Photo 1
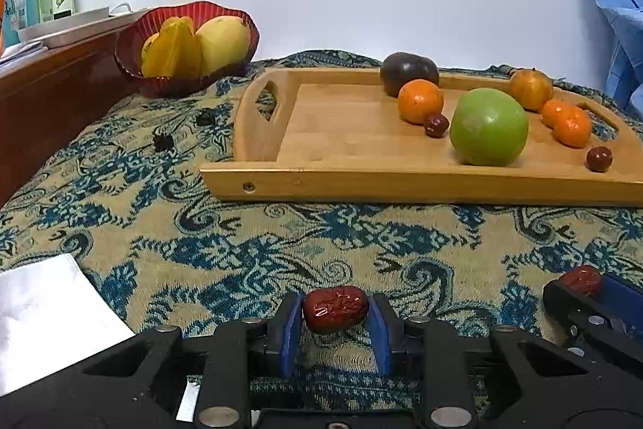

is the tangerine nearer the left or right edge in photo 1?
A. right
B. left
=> A.
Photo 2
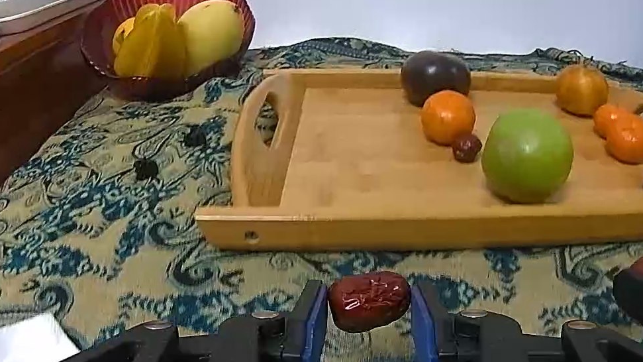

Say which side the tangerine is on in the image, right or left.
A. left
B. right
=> B.
